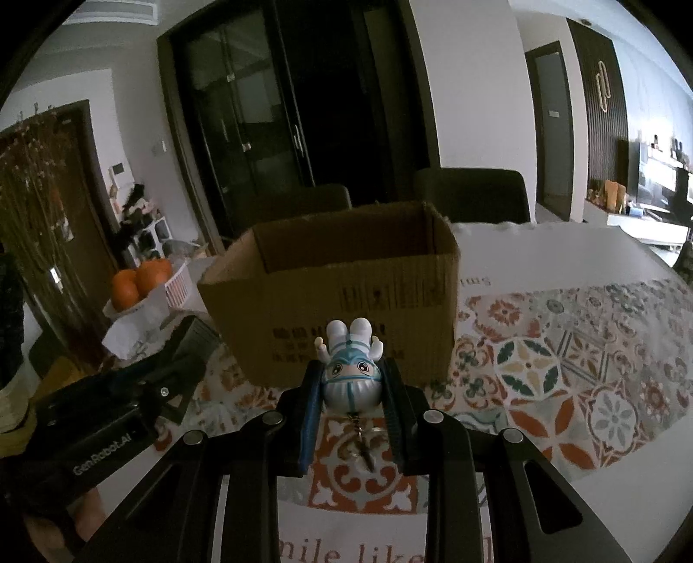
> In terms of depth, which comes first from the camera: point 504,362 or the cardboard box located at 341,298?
The cardboard box located at 341,298
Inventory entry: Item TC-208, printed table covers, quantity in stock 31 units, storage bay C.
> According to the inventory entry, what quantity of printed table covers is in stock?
The quantity of printed table covers in stock is 31 units.
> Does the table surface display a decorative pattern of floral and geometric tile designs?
Yes, the table surface displays a decorative pattern of floral and geometric tile designs.
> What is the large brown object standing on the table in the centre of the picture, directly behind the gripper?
The object is an open cardboard box.
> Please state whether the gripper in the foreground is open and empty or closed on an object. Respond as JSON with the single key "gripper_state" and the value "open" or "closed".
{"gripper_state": "closed"}
